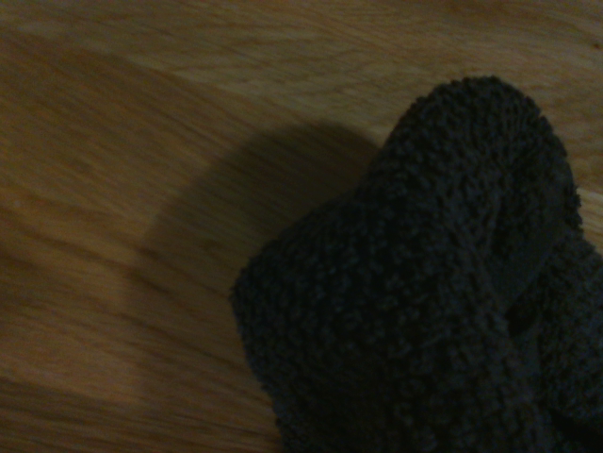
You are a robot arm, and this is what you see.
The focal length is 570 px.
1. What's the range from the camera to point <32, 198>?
about 17.1 centimetres
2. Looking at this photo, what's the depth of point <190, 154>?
about 18.3 centimetres
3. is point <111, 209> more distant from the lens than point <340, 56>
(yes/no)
no
